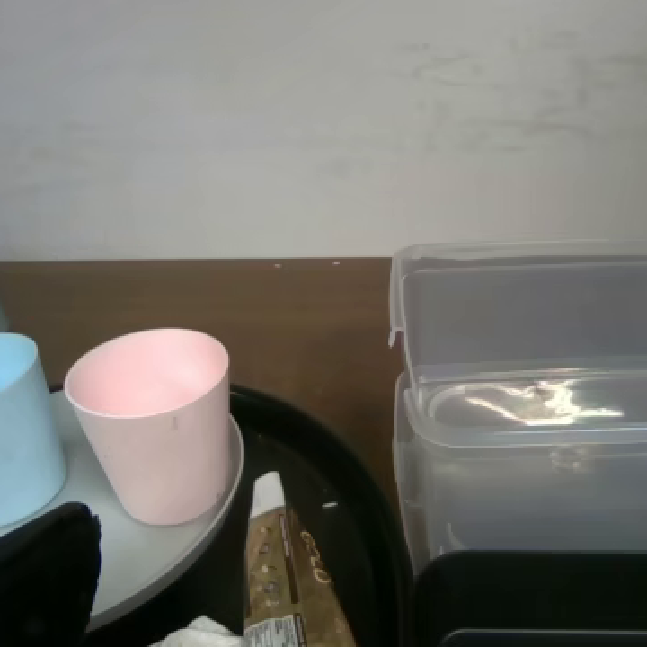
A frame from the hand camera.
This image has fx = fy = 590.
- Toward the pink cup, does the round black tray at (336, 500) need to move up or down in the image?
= up
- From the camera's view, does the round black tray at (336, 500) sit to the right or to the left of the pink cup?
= right
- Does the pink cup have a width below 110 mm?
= Yes
